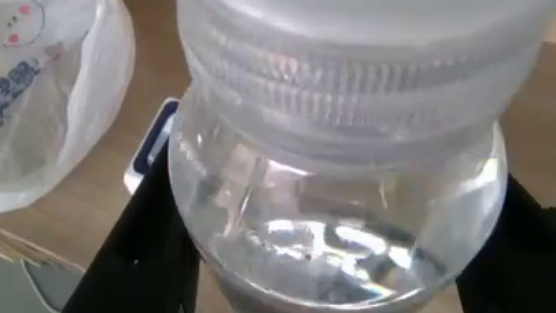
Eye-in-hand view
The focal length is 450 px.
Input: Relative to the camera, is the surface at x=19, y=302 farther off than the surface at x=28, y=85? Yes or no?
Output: Yes.
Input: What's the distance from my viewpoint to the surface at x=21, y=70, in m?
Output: 0.620 meters.
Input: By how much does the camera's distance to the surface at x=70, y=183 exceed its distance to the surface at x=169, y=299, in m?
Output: 0.477 meters.
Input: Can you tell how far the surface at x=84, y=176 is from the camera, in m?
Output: 0.556 meters.
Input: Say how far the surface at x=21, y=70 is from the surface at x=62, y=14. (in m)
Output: 0.099 meters.
